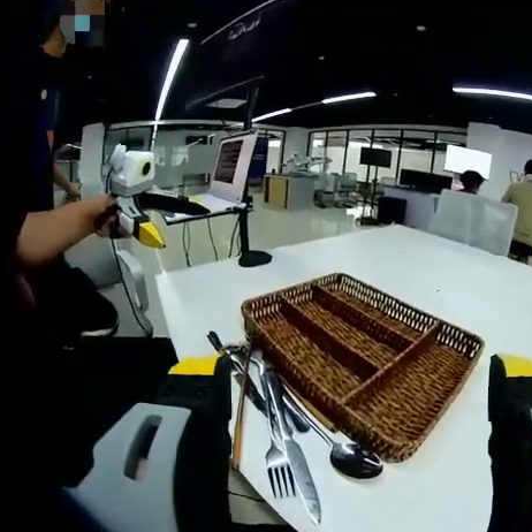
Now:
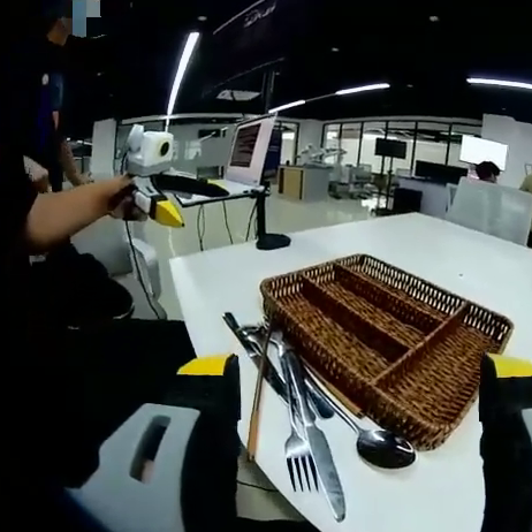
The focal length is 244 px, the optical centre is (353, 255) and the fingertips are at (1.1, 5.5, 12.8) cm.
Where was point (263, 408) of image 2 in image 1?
[245, 423]
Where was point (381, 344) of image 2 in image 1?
[354, 364]
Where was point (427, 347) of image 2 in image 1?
[398, 366]
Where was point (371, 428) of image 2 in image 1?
[343, 442]
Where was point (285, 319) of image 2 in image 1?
[264, 339]
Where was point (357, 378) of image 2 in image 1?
[328, 397]
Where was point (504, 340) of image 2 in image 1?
[476, 357]
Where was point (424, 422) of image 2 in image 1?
[388, 438]
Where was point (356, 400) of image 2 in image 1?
[329, 416]
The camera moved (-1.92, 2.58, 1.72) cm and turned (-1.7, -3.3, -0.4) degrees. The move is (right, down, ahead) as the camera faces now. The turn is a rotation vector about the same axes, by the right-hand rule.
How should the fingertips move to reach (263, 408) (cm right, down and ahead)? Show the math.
In image 1: (245, 423)
Lens distortion: too large to triangulate
Depth ≈ 21.9 cm
Right of the camera ≈ -10.2 cm
Down from the camera ≈ 17.2 cm
From the fingertips = (right, down, depth) − fingertips = (-10.2, 17.2, 21.9) − (1.1, 5.5, 12.8) = (-11.3, 11.7, 9.1) cm
Between the fingers? no
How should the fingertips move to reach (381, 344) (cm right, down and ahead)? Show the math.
In image 1: (354, 364)
Lens distortion: too large to triangulate
Depth ≈ 31.6 cm
Right of the camera ≈ 3.8 cm
Down from the camera ≈ 12.3 cm
From the fingertips = (right, down, depth) − fingertips = (3.8, 12.3, 31.6) − (1.1, 5.5, 12.8) = (2.7, 6.8, 18.8) cm
Between the fingers? no
